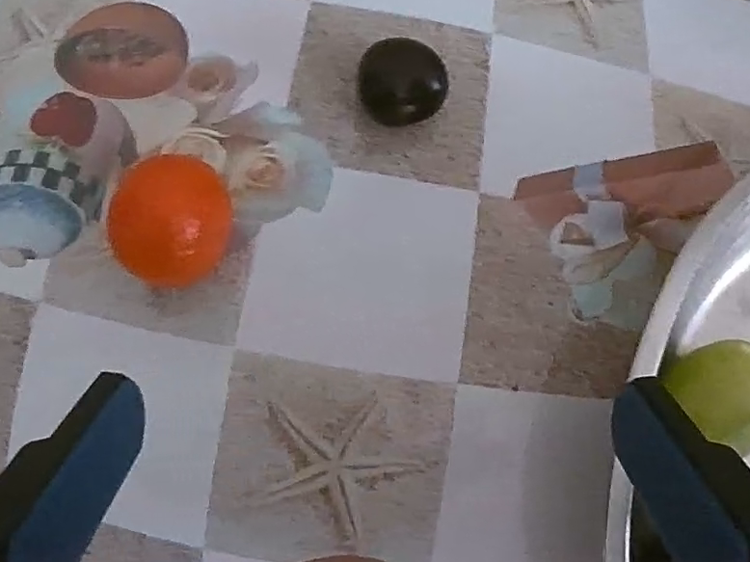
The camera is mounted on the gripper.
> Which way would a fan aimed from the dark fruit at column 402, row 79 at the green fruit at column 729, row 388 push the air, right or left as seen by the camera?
right
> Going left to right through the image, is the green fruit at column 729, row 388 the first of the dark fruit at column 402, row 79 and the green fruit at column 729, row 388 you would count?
no
